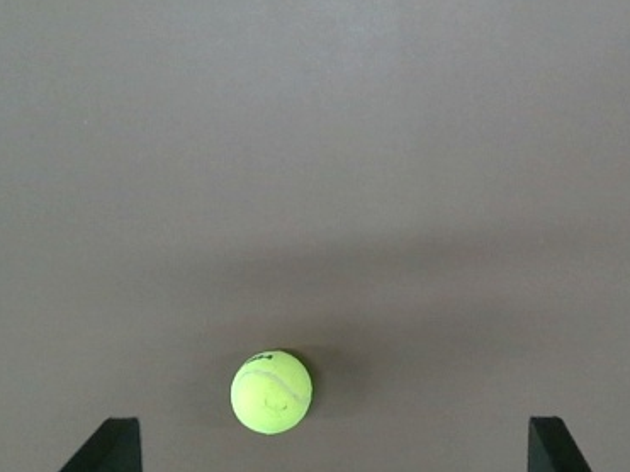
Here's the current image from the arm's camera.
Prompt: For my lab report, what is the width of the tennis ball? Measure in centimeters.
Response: 6.9 centimeters.

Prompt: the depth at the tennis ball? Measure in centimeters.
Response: 56.1 centimeters.

